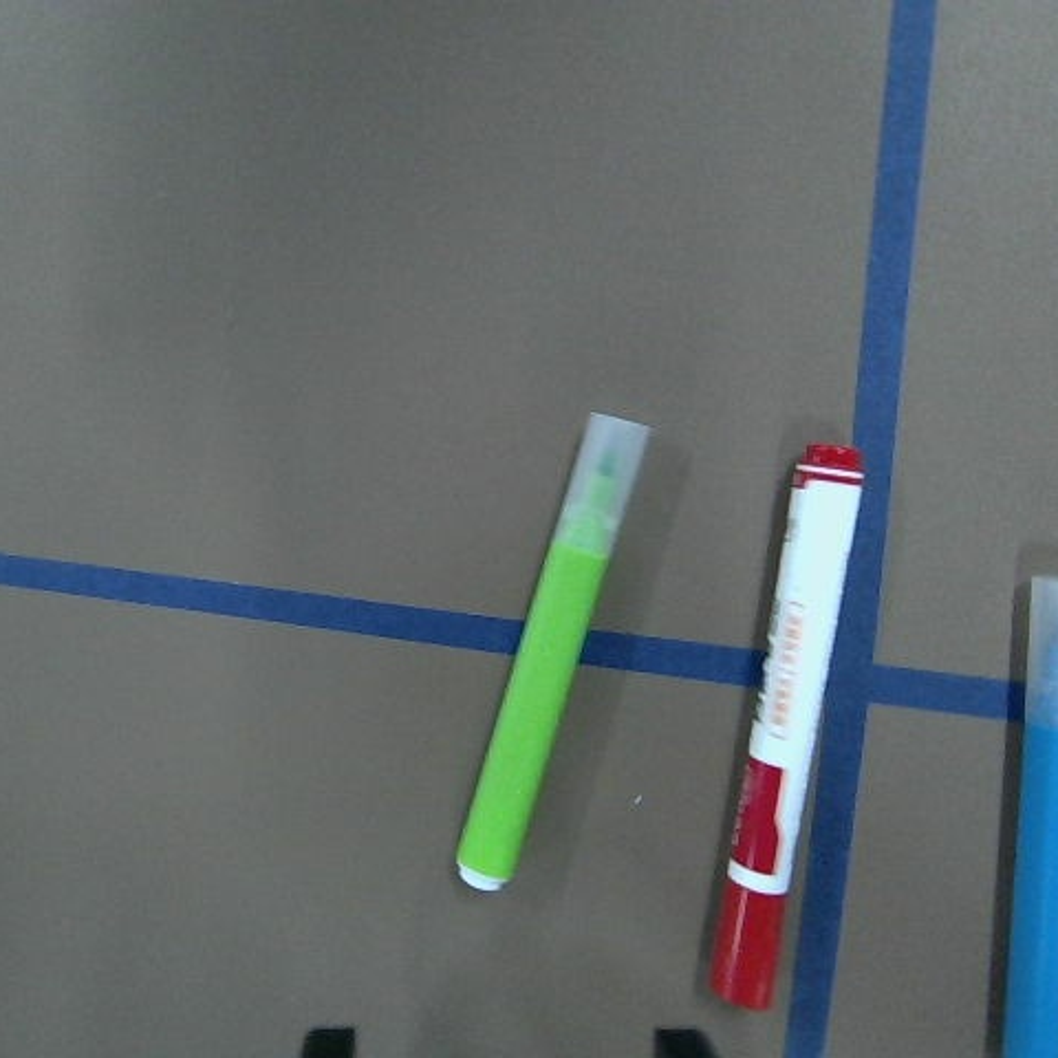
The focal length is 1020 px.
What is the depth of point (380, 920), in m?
0.299
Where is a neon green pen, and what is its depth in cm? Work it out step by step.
Location: (613, 446)
Edge pixels: (477, 886), (620, 420)
Span in the image = sqrt((620 - 477)^2 + (886 - 420)^2) = 487 px
Actual span: about 13.4 cm
Distance from the camera = focal length * actual span / span in the image = 1020 * 13.4 / 487 = 28.1 cm
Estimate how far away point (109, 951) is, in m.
0.324
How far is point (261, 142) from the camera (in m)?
0.293
